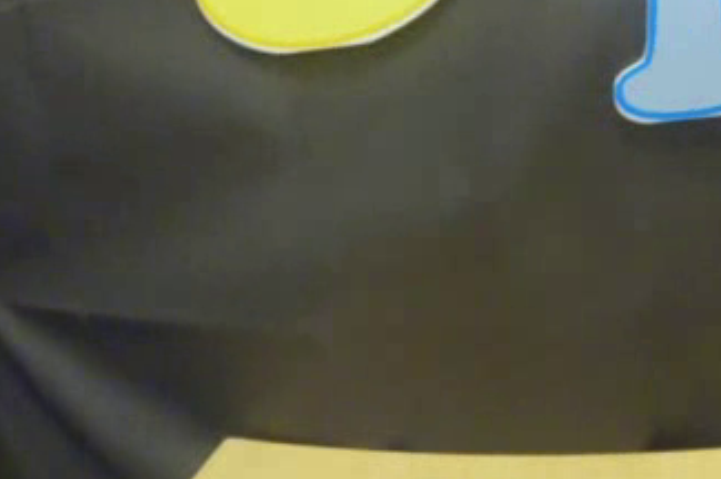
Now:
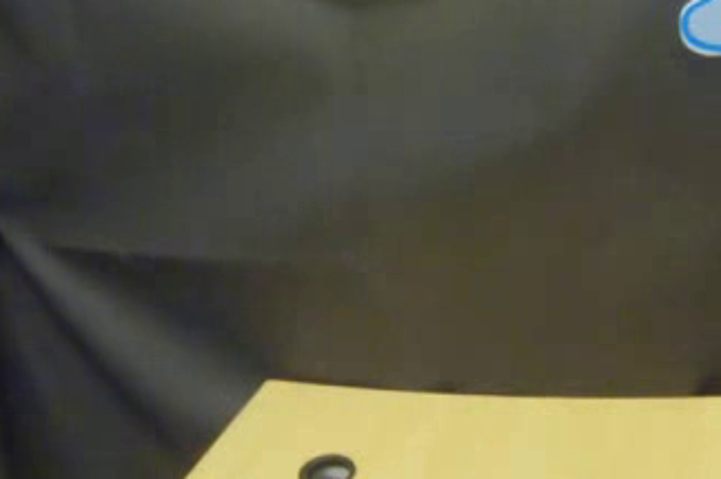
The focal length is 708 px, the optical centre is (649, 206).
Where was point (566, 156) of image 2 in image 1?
[510, 220]
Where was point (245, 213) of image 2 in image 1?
[199, 277]
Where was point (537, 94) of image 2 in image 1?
[480, 160]
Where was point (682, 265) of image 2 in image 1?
[627, 321]
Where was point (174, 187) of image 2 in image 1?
[129, 250]
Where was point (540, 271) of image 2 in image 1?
[489, 331]
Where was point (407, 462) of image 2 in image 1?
out of view
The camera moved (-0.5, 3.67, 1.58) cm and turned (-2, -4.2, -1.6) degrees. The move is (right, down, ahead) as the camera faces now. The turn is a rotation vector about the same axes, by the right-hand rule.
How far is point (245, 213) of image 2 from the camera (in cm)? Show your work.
In image 1: (199, 277)
Lens distortion: too large to triangulate
Depth ≈ 59.7 cm
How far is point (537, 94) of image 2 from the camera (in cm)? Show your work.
In image 1: (480, 160)
Lens distortion: too large to triangulate
Depth ≈ 55.8 cm
